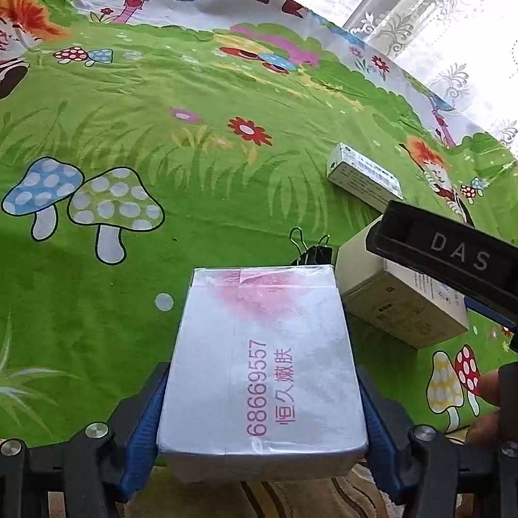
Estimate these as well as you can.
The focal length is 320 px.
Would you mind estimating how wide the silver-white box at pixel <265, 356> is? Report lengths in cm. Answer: 6.2 centimeters.
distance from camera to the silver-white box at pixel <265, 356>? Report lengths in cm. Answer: 10.5 centimeters.
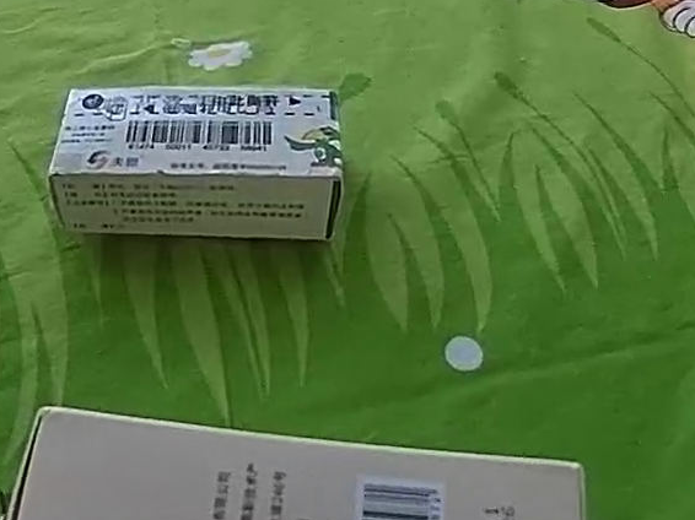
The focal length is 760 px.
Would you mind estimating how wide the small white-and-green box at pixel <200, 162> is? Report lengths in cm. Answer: 4.0 centimeters.
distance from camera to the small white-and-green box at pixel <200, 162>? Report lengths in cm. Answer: 18.4 centimeters.
